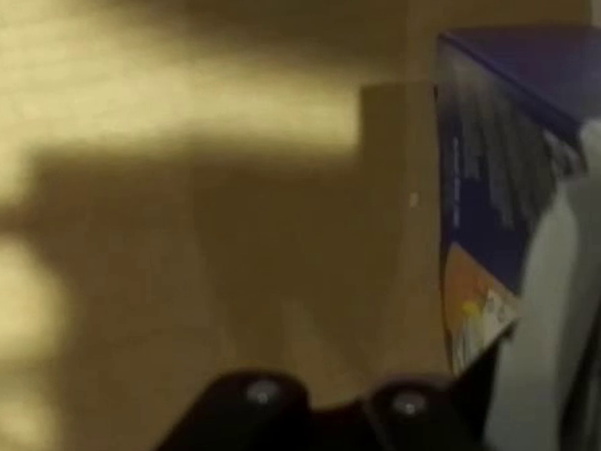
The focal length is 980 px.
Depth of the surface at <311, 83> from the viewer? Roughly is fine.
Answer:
33 cm from the camera.
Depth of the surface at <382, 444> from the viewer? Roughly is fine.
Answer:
11 cm from the camera.
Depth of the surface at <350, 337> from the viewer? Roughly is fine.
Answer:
35 cm from the camera.
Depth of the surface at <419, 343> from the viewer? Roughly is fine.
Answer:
35 cm from the camera.
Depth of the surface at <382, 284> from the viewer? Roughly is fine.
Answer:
35 cm from the camera.
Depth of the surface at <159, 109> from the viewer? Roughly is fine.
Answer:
34 cm from the camera.
